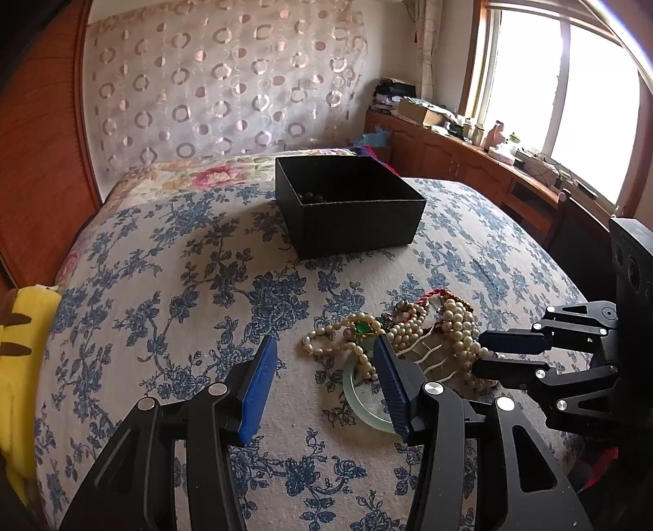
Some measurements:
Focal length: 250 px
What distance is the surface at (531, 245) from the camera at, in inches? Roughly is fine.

12

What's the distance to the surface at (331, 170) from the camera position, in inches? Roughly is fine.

12

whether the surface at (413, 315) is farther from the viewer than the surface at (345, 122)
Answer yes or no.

no

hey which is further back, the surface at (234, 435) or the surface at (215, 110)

surface at (215, 110)

